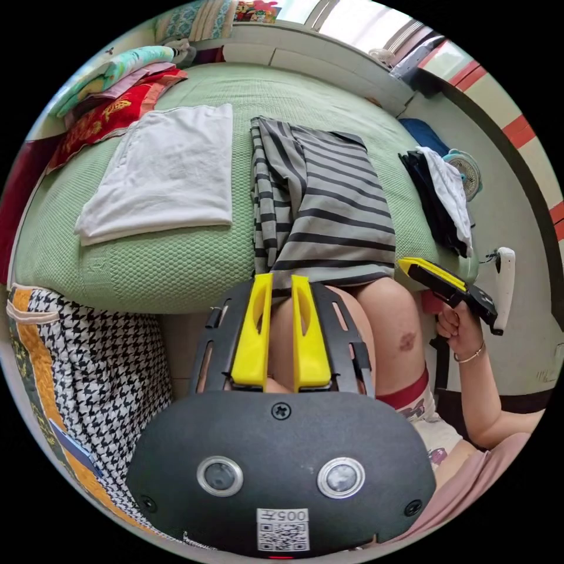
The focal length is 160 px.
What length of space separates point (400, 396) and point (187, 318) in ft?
2.346

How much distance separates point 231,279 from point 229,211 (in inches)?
4.05

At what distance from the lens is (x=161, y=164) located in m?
0.195

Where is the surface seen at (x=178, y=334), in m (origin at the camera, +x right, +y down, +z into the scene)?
(-0.433, 0.195, 0.574)

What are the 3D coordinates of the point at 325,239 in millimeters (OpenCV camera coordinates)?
(64, -73, 247)

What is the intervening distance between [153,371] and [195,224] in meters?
0.477

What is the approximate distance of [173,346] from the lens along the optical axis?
0.557 meters

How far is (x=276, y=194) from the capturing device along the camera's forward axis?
9.12 inches

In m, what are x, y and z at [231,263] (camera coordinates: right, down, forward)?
(-0.077, -0.034, 0.231)

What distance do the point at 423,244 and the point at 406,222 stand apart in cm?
9.0

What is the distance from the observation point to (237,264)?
23.4 cm

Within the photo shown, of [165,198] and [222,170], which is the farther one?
[222,170]

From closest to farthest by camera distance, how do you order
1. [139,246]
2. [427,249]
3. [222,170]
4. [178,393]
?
[139,246] → [222,170] → [427,249] → [178,393]

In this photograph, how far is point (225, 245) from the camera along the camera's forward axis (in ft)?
0.745

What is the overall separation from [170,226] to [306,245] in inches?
8.09

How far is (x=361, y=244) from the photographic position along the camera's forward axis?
10.62 inches

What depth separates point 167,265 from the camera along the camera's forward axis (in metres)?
0.201

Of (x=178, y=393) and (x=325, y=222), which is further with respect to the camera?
(x=178, y=393)

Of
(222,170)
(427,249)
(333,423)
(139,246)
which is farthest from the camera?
(427,249)

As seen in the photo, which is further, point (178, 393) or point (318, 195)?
point (178, 393)

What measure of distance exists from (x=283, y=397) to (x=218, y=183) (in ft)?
0.960

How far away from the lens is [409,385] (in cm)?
21.0

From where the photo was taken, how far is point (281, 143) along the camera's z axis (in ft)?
0.778
